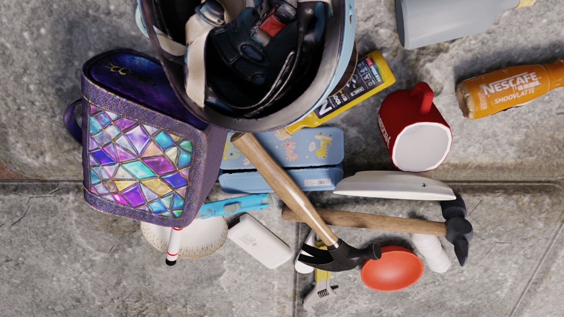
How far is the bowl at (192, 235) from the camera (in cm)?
70.6
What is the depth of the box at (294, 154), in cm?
65.6
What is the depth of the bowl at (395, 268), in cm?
80.3
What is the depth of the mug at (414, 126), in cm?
57.7
